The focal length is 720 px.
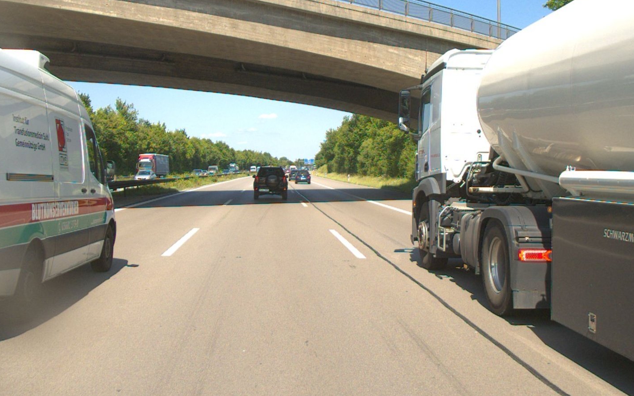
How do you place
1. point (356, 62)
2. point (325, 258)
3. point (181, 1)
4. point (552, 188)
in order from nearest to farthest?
point (552, 188)
point (325, 258)
point (181, 1)
point (356, 62)

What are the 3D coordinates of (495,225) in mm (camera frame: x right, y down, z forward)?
(2074, 304, 8482)

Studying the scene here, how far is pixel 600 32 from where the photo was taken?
6078 mm

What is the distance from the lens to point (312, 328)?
23.2 ft

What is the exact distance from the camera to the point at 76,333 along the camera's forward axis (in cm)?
662

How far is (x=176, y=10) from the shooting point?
2522 centimetres

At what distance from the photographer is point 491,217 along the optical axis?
8866mm

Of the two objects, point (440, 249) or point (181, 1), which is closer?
point (440, 249)

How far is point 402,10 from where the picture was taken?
114 feet

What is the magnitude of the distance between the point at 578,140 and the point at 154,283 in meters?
5.62

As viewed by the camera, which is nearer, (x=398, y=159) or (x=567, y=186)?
(x=567, y=186)

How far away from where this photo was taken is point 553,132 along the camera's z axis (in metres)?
7.30

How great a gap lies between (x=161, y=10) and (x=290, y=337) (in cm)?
2034

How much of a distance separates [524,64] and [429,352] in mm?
3417

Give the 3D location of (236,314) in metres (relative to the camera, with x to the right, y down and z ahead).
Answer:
(-0.86, 1.18, 7.66)

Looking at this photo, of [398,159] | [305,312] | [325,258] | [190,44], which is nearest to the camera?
[305,312]

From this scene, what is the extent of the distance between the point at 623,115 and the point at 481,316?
283cm

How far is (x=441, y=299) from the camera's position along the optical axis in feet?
29.0

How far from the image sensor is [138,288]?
359 inches

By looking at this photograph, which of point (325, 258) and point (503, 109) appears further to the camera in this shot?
point (325, 258)

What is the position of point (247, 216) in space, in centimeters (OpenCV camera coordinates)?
(-229, 56, 2351)

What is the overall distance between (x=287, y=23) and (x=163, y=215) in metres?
10.2

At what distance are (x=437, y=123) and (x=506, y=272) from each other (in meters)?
4.10
